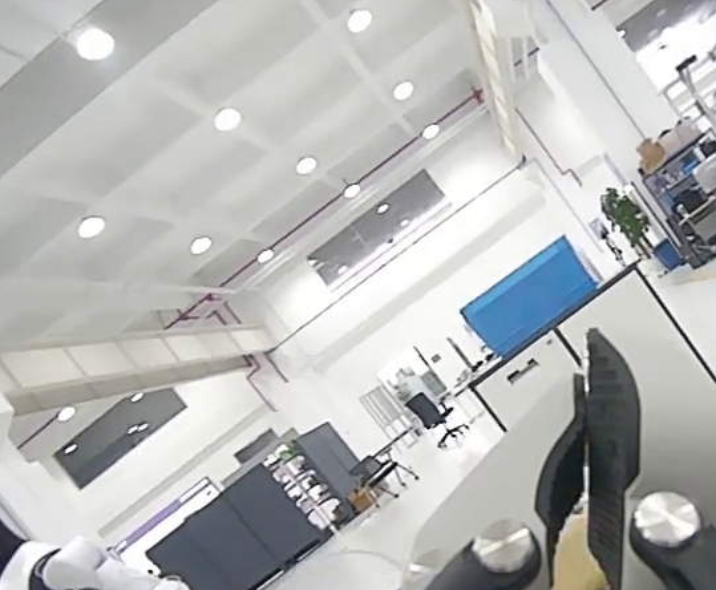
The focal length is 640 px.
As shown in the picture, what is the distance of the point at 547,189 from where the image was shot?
694.8cm

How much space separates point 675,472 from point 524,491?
0.03m

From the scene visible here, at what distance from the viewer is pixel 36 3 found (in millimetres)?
4098

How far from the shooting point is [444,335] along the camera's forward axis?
7.09 m

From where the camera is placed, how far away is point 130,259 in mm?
6998

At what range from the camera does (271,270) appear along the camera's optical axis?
7.90 metres

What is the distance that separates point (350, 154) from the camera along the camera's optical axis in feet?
23.56

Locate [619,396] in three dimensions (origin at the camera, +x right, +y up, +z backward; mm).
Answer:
(47, -17, -107)

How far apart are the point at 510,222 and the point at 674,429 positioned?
23.671 ft

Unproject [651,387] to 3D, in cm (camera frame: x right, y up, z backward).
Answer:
(5.0, -1.5, -10.0)

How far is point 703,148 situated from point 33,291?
6.43 meters

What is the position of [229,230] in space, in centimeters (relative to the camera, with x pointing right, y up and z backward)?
(-121.7, 68.2, -739.8)

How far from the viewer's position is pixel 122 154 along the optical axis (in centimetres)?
600.1

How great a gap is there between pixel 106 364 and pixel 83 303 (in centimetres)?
68.4

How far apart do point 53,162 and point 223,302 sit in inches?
105.31

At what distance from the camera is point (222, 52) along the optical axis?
5.49 m

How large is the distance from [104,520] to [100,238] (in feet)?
9.59

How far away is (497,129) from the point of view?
7.19 m
